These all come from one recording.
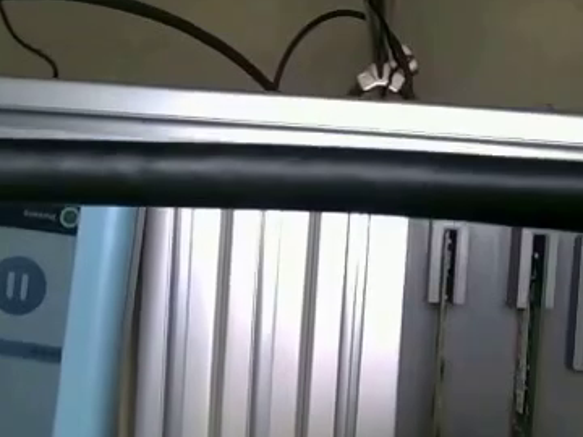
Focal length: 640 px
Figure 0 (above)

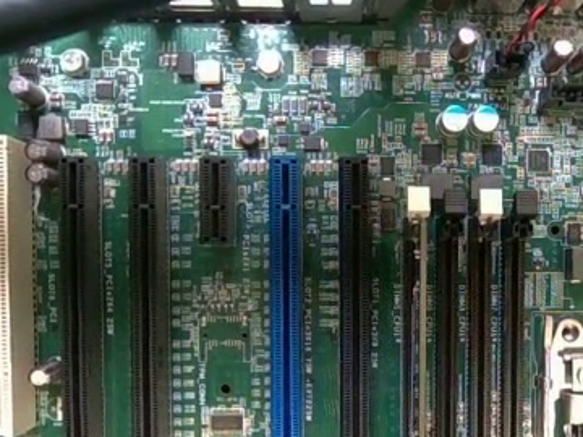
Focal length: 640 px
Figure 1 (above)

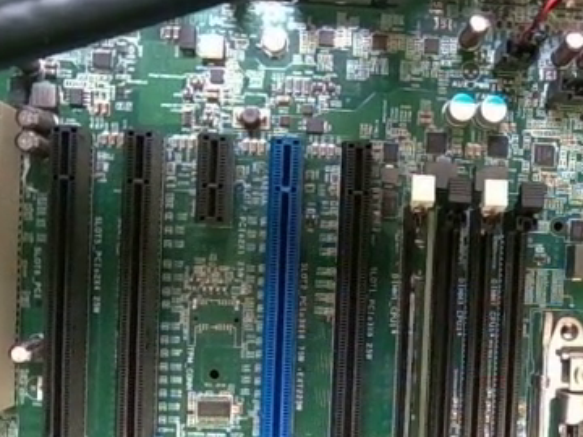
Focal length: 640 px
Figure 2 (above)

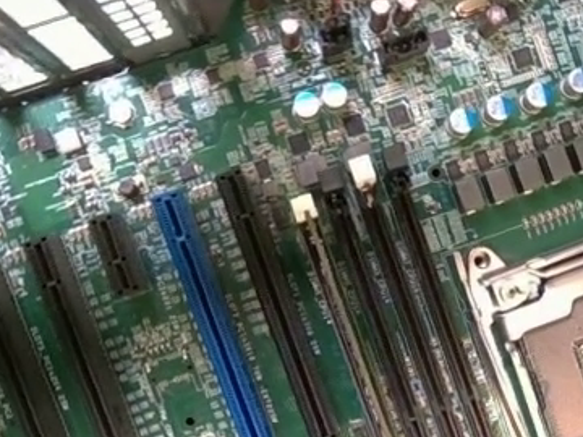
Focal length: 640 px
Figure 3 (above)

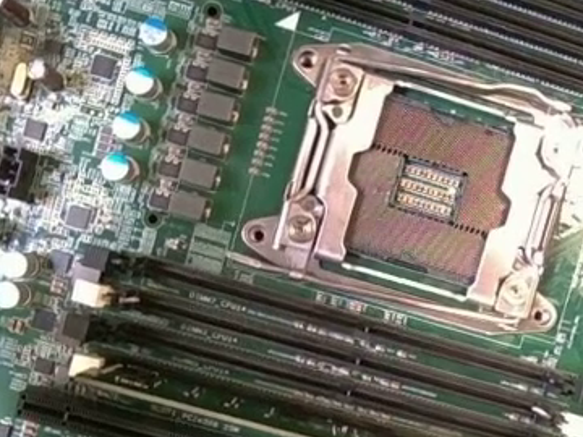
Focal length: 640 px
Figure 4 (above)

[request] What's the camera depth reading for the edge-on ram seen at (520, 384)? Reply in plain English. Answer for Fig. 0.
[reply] The depth is 25.9 cm.
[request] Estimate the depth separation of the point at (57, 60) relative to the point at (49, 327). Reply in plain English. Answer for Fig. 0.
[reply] by 94.2 cm
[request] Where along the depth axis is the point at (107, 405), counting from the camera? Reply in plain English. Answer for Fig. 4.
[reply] 20.0 cm.
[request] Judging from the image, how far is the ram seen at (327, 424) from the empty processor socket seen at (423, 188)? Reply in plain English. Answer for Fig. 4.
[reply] Roughly 8.0 cm in a straight line.
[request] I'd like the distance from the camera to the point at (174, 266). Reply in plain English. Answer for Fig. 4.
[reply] The camera is 19.9 cm from the point at (174, 266).
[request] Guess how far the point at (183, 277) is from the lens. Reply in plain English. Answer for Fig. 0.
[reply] The camera is 29.8 cm from the point at (183, 277).
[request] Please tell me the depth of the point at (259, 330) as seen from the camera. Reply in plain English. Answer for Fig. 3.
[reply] Maybe 20.7 cm.
